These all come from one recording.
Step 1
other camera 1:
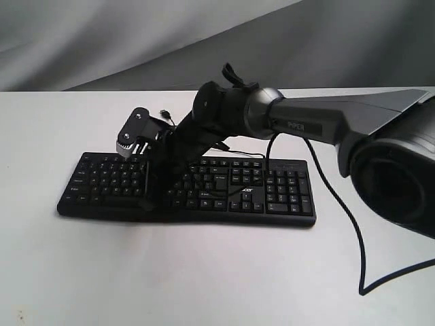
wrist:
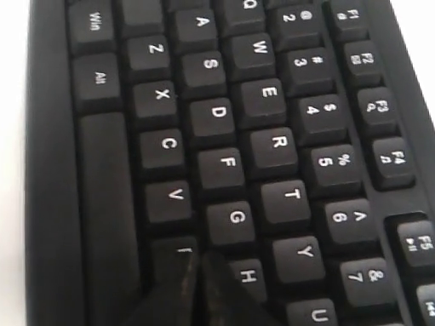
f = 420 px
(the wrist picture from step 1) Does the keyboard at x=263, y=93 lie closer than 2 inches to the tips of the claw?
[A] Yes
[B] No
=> B
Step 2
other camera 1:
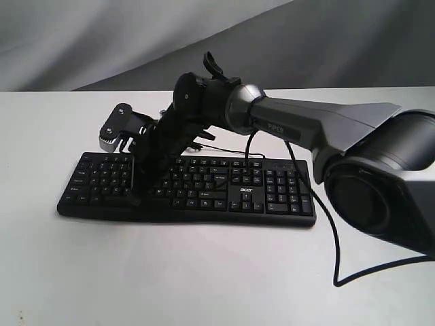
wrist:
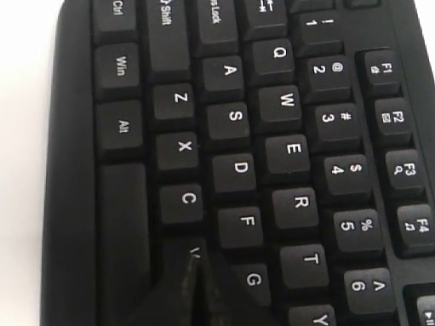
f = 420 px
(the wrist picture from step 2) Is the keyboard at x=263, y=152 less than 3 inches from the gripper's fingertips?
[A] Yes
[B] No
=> A
